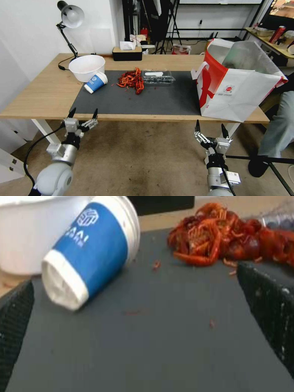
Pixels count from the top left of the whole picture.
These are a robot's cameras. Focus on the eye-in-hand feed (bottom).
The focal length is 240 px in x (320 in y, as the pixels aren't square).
Query: So how far is the white bowl at 33,221 from the blue-and-white paper cup at 93,247? Use centimetres. A rough figure will do. Just the number.
Result: 10
Query: Do you know how wide the blue-and-white paper cup at 93,247 is? Use centimetres. A rough figure will do. Just the number.
Result: 8
Query: Order the white bowl at 33,221 and the blue-and-white paper cup at 93,247 by distance to the camera: which is closest?
Result: blue-and-white paper cup
